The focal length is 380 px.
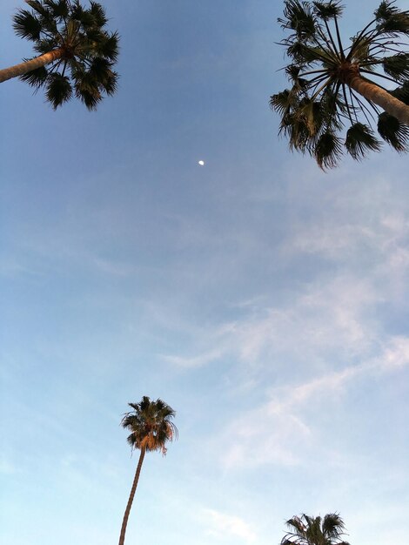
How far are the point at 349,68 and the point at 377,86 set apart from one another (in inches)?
51.0

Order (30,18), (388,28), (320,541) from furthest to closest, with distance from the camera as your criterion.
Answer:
(320,541) > (30,18) > (388,28)

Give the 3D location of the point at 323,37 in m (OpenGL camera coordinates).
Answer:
(3.69, 7.29, -11.92)

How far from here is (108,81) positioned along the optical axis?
1725 centimetres

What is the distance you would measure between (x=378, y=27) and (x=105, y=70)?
11151 millimetres

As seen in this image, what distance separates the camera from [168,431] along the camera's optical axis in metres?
28.3

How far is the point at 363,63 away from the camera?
11766mm

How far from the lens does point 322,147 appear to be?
13602 millimetres

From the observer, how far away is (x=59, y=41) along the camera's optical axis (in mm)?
15398

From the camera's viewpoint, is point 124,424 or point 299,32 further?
point 124,424

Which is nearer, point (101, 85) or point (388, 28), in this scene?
point (388, 28)

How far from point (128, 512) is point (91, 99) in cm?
2365

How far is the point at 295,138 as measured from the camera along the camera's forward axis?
12789mm

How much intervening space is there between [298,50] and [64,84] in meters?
10.3

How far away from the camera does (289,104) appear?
12555 millimetres

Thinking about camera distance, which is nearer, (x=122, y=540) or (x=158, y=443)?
(x=122, y=540)

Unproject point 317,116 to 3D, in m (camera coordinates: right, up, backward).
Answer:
(3.85, 5.34, -13.11)

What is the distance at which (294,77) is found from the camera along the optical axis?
12875mm

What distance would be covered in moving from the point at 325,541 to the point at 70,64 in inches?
1029

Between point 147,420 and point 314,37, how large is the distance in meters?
25.7

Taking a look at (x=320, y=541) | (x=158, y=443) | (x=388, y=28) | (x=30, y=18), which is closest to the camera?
(x=388, y=28)

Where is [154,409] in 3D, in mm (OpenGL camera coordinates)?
(-3755, -10284, -28797)

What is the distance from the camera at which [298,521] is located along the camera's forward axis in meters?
20.9
